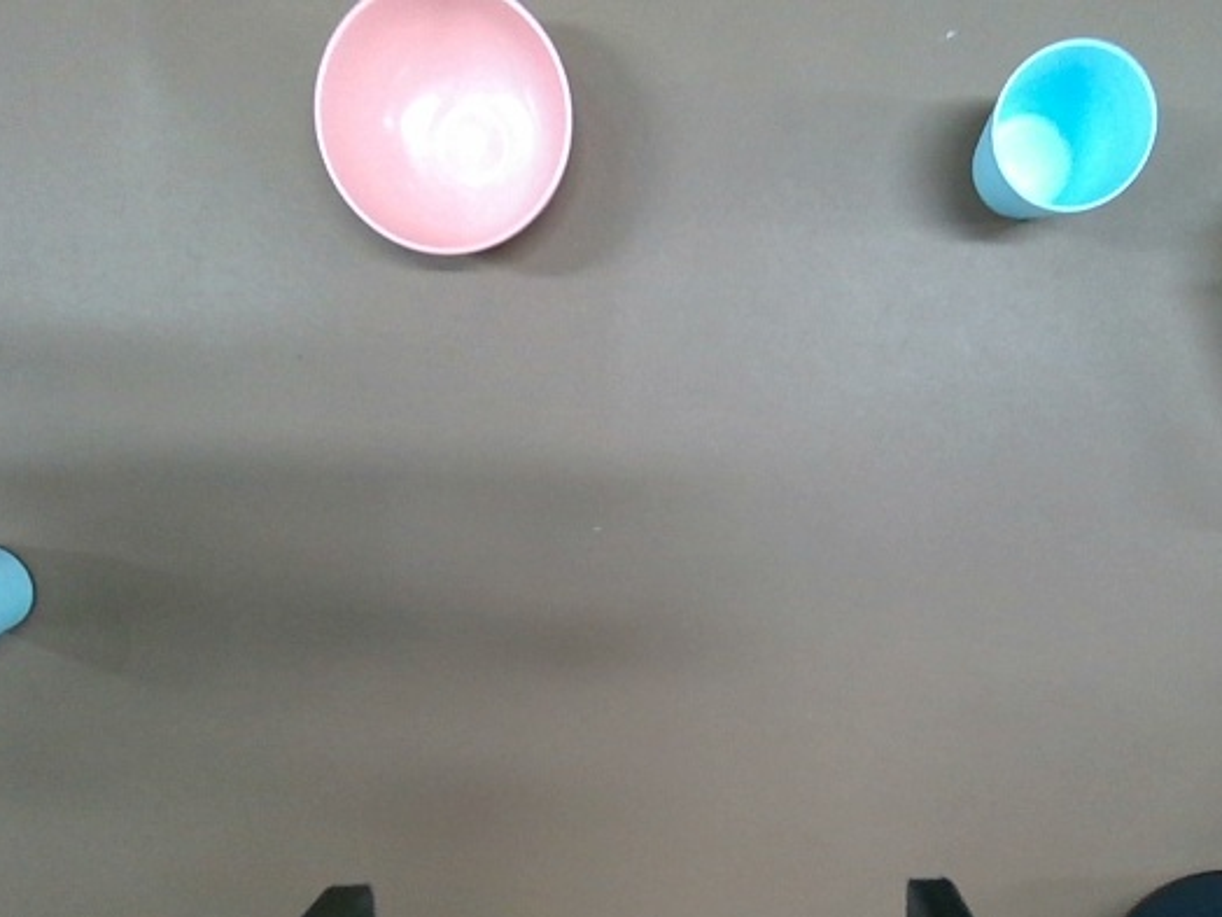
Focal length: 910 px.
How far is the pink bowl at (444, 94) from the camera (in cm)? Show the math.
Actual size ≈ 13.4 cm
Edge pixels: (315, 127), (570, 127)
Apparent size = 570 - 315 = 255 px
Distance = focal length × actual size / apparent size = 910 × 13.4 / 255 = 47.8 cm
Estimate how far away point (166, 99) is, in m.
0.515
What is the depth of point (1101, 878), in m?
0.589
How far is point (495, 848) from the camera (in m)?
0.605
